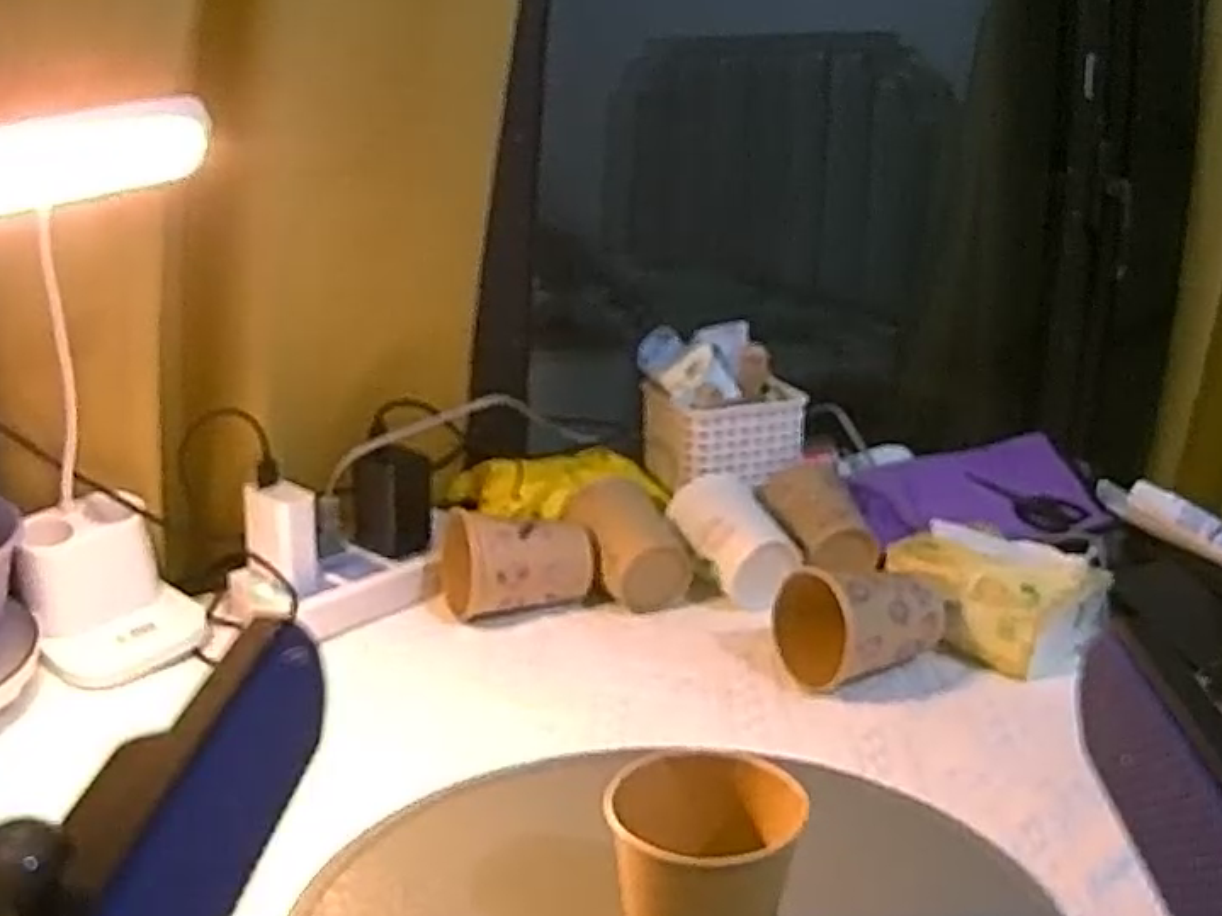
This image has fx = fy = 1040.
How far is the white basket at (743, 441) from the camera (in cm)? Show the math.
Physical span: about 11.7 cm
Edges: (644, 436), (803, 436)
Span in the image = 803 - 644 = 159 px
Depth = focal length * physical span / span in the image = 1040 * 11.7 / 159 = 76.5 cm
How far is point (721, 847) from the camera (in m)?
0.370
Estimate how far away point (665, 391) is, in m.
0.754
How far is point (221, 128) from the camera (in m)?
0.574
